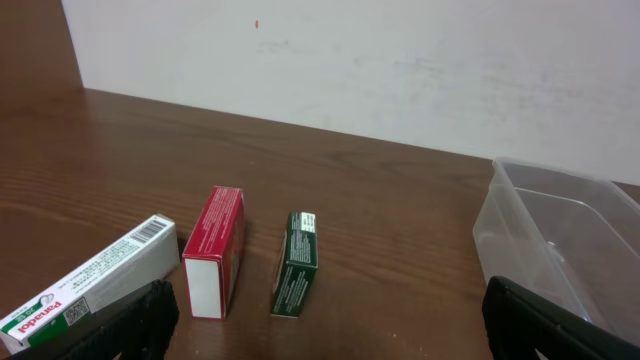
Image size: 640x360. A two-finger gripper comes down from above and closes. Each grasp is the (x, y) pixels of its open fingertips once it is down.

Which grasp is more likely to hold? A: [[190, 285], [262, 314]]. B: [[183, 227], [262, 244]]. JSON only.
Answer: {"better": "B", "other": "finger_hits_object"}

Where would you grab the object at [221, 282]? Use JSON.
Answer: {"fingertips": [[178, 242], [259, 247]]}

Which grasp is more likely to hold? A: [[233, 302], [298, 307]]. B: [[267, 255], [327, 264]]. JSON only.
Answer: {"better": "B", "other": "slips"}

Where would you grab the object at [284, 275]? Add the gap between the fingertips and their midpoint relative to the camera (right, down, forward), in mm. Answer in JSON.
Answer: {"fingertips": [[269, 257], [324, 264]], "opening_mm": 48, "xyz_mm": [-22, 69, 280]}

